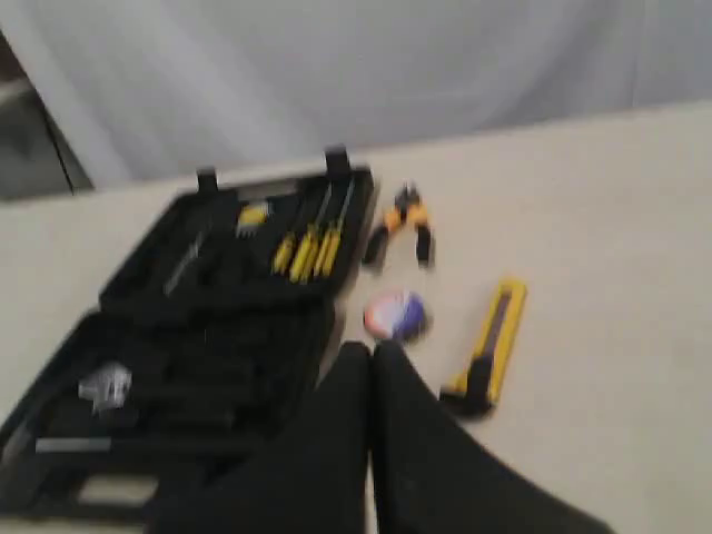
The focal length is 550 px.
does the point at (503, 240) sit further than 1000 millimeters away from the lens No
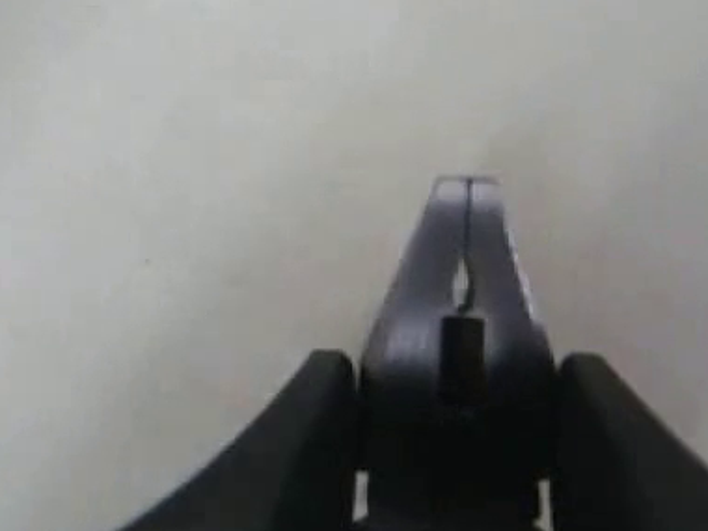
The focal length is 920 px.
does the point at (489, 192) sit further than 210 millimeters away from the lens No
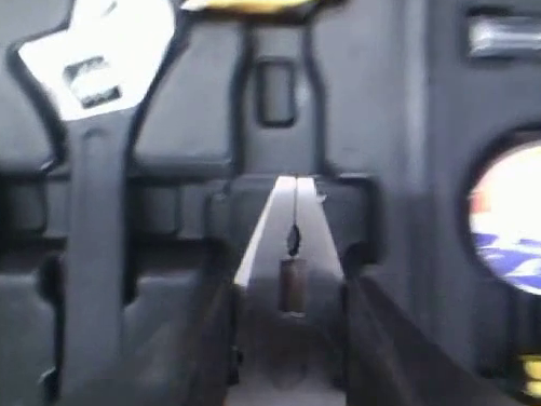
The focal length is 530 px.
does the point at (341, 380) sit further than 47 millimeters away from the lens Yes
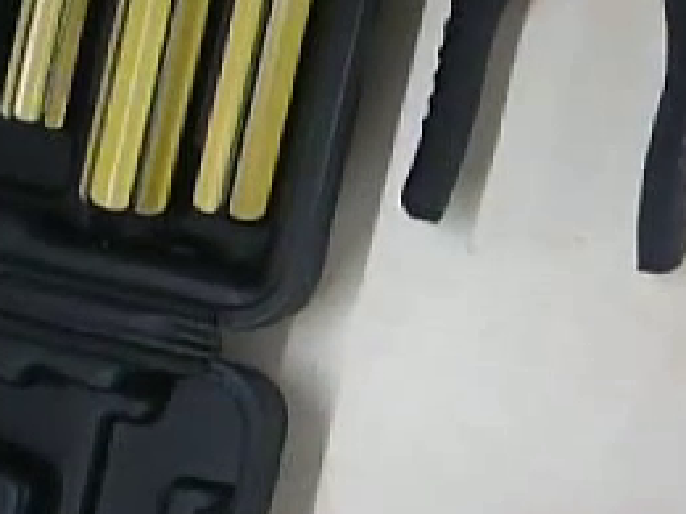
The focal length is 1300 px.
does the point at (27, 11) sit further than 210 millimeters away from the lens Yes
